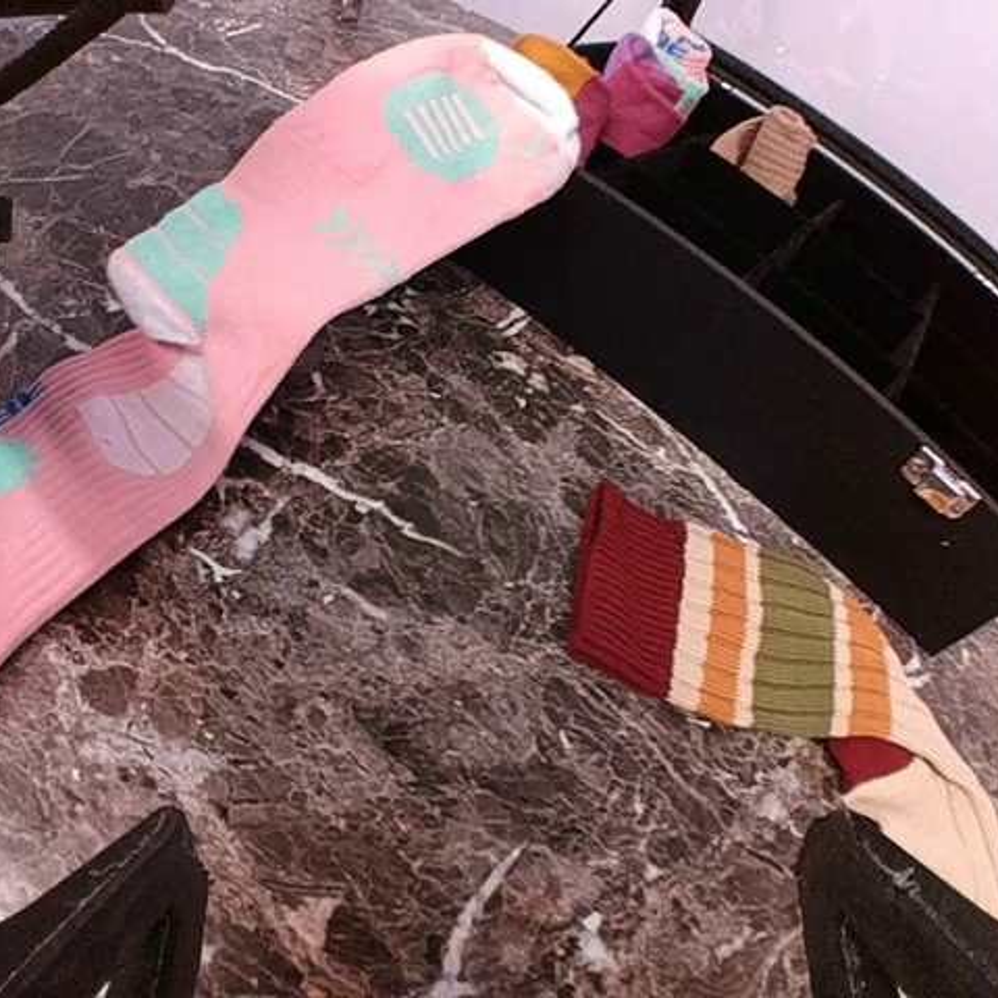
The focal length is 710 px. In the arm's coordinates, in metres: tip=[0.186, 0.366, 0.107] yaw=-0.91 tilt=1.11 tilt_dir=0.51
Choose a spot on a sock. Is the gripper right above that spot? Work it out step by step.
Sock: at (421, 150)
Where the gripper would land: (399, 905)
Offset right in the picture: about -0.028 m (measured in the arm's xy plane; from this camera angle, the point appears right of the landing spot)
Offset up in the picture: about 0.223 m
Picture right, in the arm's axes = (cos(yaw), sin(yaw)) = (cos(-0.91), sin(-0.91)) = (0.614, -0.790)
Picture up, in the arm's axes = (-sin(yaw), cos(yaw)) = (0.790, 0.614)
Move = offset right * picture right + offset up * picture up = -0.028 * (0.614, -0.790) + 0.223 * (0.790, 0.614) = (0.159, 0.159) m
New position = tip + move = (0.186, 0.366) + (0.159, 0.159) = (0.345, 0.525) m
Length of the move = sqrt(0.159^2 + 0.159^2) = 0.225 m
Lined up (within 0.02 m)? 0.225 >= 0.02, so no
